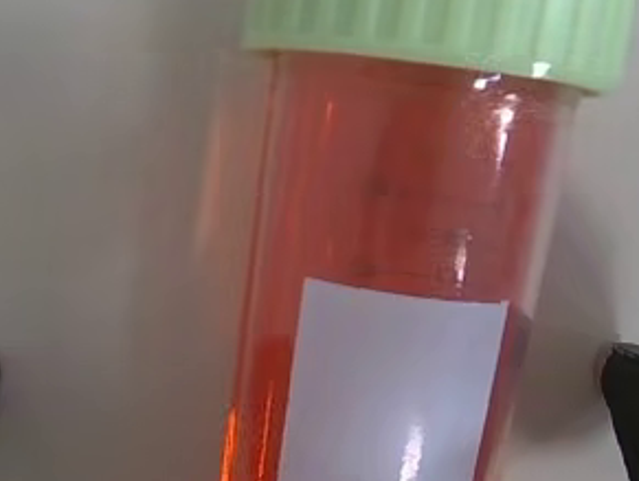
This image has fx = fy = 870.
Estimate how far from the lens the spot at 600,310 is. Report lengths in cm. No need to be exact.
Approximately 10 cm

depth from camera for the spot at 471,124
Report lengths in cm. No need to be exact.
Approximately 8 cm

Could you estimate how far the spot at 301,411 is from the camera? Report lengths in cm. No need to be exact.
Approximately 9 cm

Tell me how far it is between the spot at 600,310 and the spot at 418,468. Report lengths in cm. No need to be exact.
Approximately 3 cm

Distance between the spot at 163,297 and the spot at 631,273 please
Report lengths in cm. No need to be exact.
Approximately 5 cm

